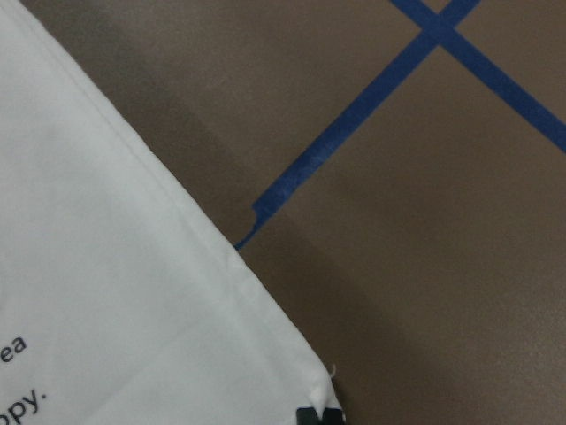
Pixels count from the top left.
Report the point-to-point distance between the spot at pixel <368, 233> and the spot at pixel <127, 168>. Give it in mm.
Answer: 111 mm.
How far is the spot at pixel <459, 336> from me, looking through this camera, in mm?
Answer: 172 mm.
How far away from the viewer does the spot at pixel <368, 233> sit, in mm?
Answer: 179 mm.
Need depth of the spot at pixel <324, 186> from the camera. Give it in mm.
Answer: 182 mm.
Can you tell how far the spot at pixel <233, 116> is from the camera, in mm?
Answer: 188 mm.
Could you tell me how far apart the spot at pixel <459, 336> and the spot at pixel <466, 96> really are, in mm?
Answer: 105 mm.
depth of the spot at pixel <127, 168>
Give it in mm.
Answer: 184 mm.
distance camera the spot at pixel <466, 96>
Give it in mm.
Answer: 184 mm.
